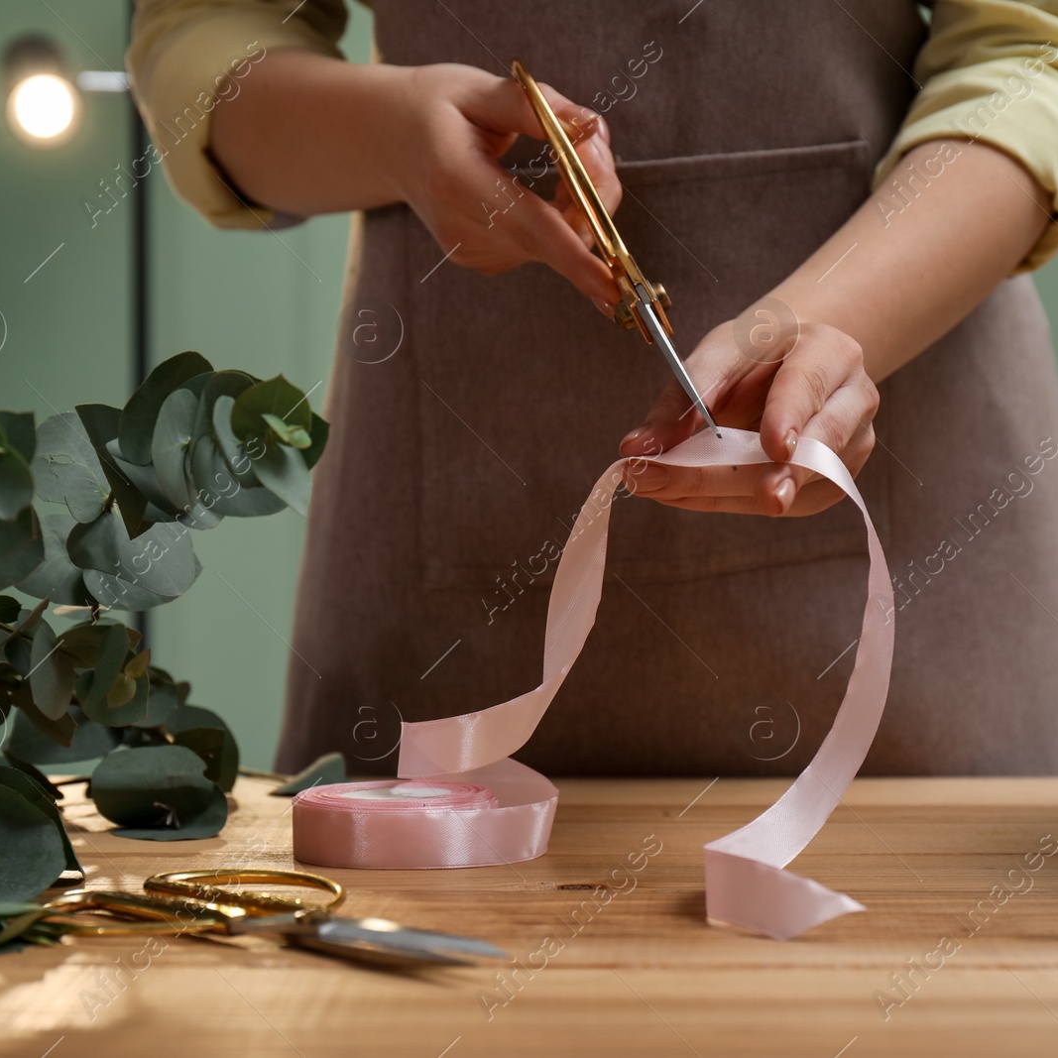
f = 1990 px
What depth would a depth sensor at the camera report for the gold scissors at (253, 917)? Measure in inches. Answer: 25.8 inches
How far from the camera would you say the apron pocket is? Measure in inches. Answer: 41.2 inches
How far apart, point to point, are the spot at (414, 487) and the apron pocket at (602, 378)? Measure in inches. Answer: 4.7 inches
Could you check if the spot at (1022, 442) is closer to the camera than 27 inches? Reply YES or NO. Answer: NO
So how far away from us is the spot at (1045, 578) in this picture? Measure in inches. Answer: 42.9 inches
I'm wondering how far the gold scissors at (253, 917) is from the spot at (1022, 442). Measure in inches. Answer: 23.0 inches
